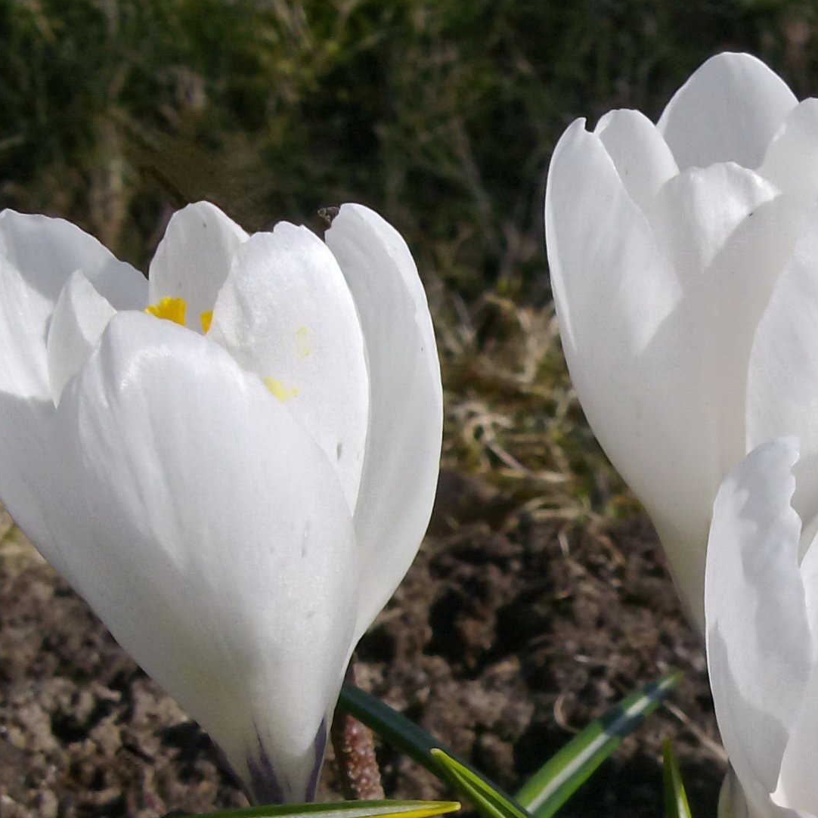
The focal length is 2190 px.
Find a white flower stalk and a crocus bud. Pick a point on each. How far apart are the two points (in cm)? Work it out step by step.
White flower stalk: at (223, 514), depth ≈ 20.2 cm
Crocus bud: at (732, 295), depth ≈ 22.1 cm
Offset in the image plane ≈ 5.4 cm
Depth offset = 22.1 − 20.2 = 1.9 cm
Distance = √(offset in the image plane² + depth offset²) = √(5.4² + 1.9²) = 5.7 cm
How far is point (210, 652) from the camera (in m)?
0.209
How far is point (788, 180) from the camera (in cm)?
22.5
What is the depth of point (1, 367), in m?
0.212
